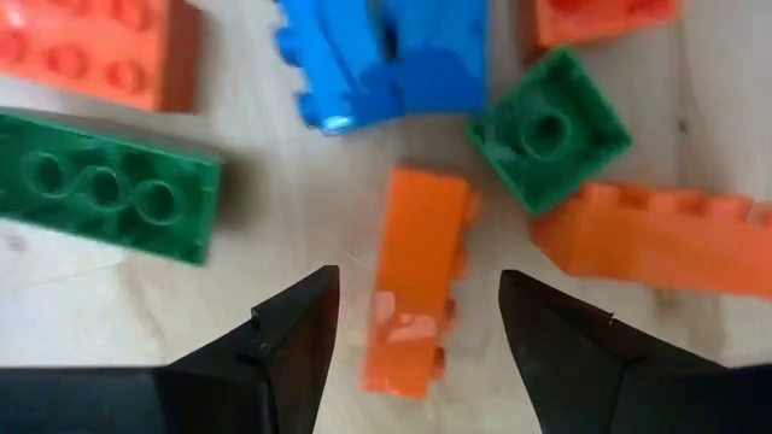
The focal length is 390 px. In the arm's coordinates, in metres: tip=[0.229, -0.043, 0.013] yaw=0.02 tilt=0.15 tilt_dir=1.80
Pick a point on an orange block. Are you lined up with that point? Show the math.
Orange block: at (415, 295)
Spot straight below the gripper: (425, 288)
Error right in the picture ≈ -0.003 m
Error up in the picture ≈ 0.000 m
Picture right, in the arm's axes = (cos(yaw), sin(yaw)) = (cos(0.02), sin(0.02)) = (1.000, 0.020)
Picture up, in the arm's axes = (-sin(yaw), cos(yaw)) = (-0.020, 1.000)
Move = error right × picture right + error up × picture up = -0.003 × (1.000, 0.020) + 0.000 × (-0.020, 1.000) = (-0.003, 0.000) m
Target = tip + move = (0.229, -0.043) + (-0.003, 0.000) = (0.226, -0.043) m
Length of the move = √((-0.003)² + 0.000²) = 0.003 m
Lined up (within 0.02 m)? 0.003 < 0.02, so yes
